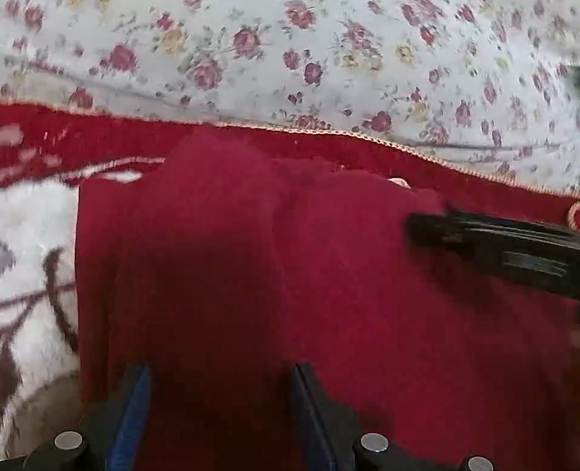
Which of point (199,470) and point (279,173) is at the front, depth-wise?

Point (199,470)

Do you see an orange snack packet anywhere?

No

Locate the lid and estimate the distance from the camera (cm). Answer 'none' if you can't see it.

none

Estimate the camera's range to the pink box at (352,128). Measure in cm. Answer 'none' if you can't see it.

none

